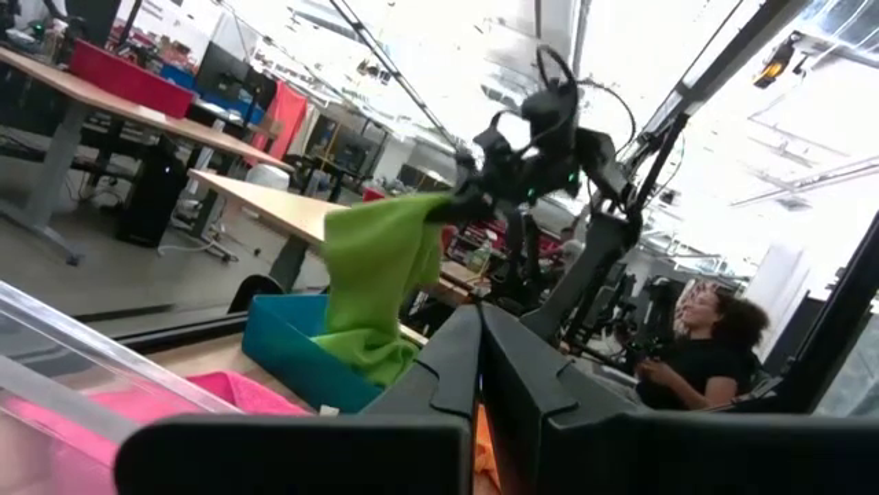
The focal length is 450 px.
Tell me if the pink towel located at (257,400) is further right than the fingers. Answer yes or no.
No
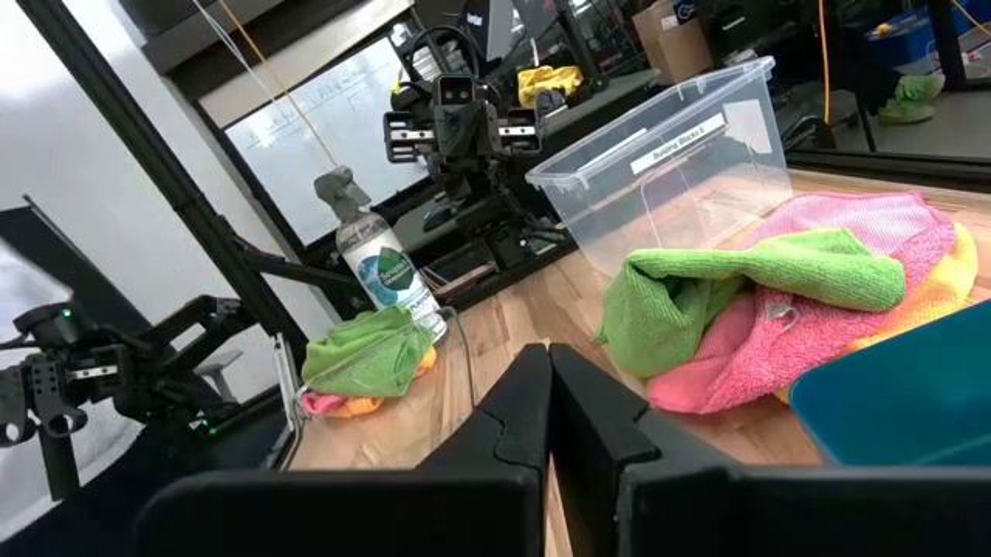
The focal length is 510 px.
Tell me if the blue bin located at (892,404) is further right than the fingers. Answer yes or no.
Yes
